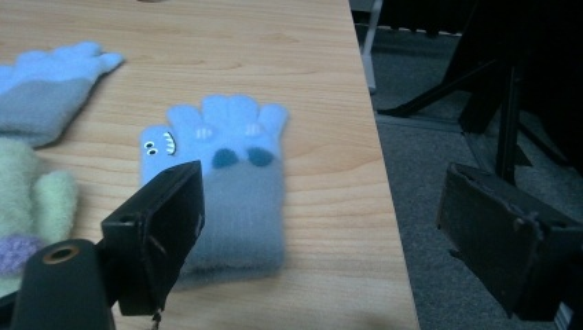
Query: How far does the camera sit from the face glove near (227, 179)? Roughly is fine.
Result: 143 mm
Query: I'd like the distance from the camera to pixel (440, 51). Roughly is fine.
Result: 1736 mm
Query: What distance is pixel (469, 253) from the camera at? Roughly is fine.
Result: 78 mm
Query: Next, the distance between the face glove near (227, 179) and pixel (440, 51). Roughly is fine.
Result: 1955 mm
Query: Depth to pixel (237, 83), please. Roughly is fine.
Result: 230 mm
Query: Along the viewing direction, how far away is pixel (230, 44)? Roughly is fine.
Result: 280 mm
